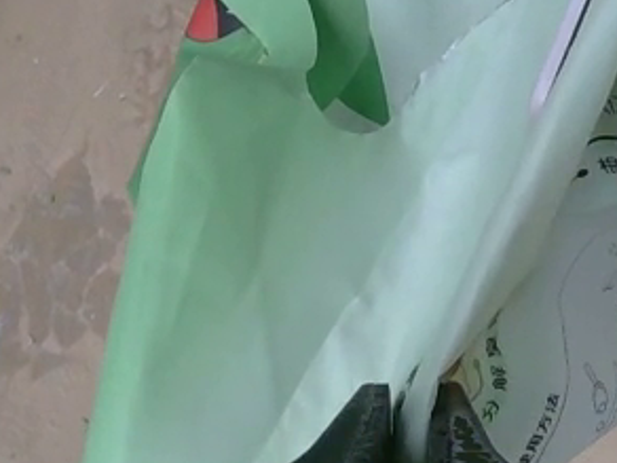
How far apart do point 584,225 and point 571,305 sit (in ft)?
0.061

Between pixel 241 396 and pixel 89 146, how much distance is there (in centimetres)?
24.7

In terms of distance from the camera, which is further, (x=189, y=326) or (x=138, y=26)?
(x=138, y=26)

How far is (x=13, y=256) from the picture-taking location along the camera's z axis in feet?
1.292

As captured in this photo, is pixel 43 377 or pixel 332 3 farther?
pixel 43 377

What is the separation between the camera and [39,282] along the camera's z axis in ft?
1.268

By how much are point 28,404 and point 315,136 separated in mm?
268

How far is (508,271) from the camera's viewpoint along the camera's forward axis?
133 mm

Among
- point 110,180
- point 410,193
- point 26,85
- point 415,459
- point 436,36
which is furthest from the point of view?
point 26,85

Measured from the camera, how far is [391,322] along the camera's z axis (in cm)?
14.9

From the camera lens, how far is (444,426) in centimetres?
11.8

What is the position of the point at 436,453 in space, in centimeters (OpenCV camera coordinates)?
(1.7, 3.0, 10.9)

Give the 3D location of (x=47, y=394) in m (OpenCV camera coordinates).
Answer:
(-0.111, 0.071, 0.378)

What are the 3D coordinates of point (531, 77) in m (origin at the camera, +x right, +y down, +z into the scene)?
(0.041, -0.029, 0.149)

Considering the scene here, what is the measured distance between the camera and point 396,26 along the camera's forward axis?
0.639 ft

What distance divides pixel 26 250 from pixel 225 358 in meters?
0.255

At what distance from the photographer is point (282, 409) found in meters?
0.157

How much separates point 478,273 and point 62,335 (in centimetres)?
28.2

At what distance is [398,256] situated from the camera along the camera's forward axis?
0.511ft

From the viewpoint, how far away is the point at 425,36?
191mm

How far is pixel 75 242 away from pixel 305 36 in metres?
0.212

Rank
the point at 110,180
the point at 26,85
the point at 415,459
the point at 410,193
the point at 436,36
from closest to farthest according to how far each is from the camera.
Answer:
the point at 415,459, the point at 410,193, the point at 436,36, the point at 110,180, the point at 26,85

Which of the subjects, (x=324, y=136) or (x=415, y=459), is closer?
(x=415, y=459)
